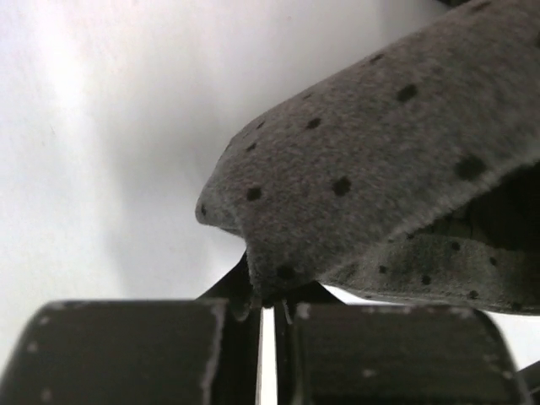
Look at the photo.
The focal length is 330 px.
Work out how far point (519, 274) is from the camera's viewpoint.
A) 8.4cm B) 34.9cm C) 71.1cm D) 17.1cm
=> D) 17.1cm
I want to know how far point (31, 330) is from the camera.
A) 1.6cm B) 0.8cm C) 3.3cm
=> C) 3.3cm
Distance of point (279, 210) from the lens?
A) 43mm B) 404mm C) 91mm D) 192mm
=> C) 91mm
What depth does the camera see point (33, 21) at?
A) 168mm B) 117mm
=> A) 168mm
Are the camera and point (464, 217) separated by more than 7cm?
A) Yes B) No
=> A) Yes
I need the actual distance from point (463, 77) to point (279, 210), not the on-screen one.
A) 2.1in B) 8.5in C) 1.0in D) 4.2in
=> A) 2.1in
